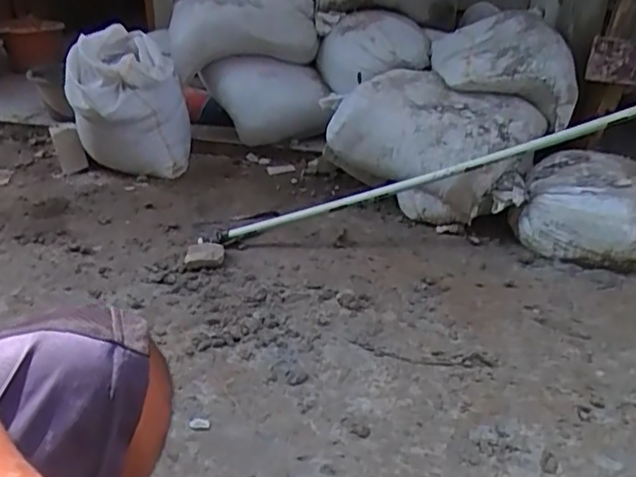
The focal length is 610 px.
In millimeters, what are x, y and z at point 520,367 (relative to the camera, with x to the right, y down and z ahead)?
(336, 214, 1007)

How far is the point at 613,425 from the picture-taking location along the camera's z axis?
89.0 cm

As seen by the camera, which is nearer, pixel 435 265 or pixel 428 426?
pixel 428 426

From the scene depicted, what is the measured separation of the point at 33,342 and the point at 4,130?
1933mm

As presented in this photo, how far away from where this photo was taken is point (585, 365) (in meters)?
1.019

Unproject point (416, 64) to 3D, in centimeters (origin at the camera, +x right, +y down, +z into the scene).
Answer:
(25.3, -44.8, 156.0)

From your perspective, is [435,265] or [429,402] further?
[435,265]

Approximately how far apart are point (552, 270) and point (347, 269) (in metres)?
0.429

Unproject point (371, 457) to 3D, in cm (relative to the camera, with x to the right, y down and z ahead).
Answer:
(7.4, 30.5, 84.8)

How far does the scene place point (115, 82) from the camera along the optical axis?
167.6 cm

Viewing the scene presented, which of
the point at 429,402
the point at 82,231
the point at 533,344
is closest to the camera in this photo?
the point at 429,402

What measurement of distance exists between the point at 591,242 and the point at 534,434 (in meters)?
0.480

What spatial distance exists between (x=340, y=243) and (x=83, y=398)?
1097mm

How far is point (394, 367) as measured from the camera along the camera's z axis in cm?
101.3

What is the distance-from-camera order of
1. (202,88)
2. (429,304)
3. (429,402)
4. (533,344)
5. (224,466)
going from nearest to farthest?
(224,466), (429,402), (533,344), (429,304), (202,88)

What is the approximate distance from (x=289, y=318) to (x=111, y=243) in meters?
0.550

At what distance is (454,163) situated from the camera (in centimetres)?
134.7

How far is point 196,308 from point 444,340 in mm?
479

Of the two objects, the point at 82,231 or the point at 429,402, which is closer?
the point at 429,402

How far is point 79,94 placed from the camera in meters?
1.630

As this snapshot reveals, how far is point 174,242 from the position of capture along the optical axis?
144.4 cm

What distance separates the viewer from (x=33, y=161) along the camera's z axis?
6.162 feet

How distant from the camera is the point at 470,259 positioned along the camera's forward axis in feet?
4.379
